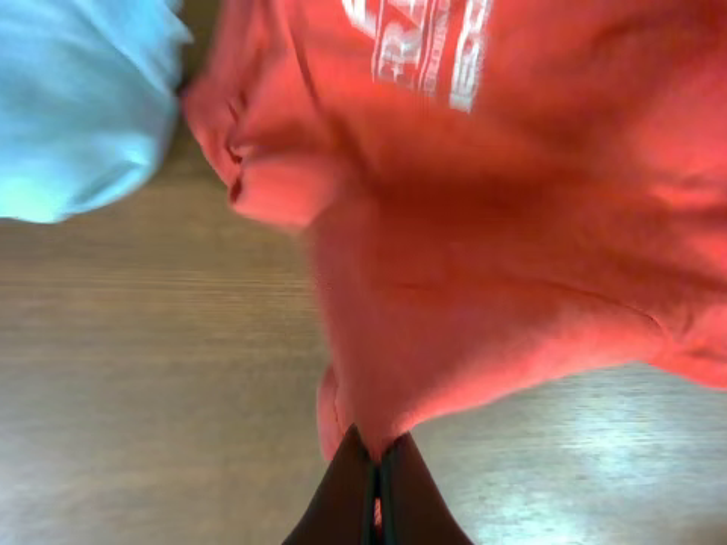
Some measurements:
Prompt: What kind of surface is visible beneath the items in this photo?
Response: The items are on a smooth, brownish surface that looks like wood and has some light reflecting off it.

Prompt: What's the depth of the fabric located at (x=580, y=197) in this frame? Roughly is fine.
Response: 301 millimeters

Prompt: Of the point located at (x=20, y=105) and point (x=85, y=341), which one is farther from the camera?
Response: Point (x=85, y=341)

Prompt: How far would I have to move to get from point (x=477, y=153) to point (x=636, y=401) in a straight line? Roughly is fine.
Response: 207 millimeters

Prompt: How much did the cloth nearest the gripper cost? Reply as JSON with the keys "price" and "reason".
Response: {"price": null, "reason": "The photo can't show what the cloth cost."}

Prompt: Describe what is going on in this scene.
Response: A dark gripper at the bottom of the view is at the edge of a red cloth with white printing, part of which stretches down to the gripper's tips. A light blue cloth lies in the upper left corner. The picture is somewhat blurry.

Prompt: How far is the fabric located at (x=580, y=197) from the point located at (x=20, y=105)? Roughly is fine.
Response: 288 millimeters

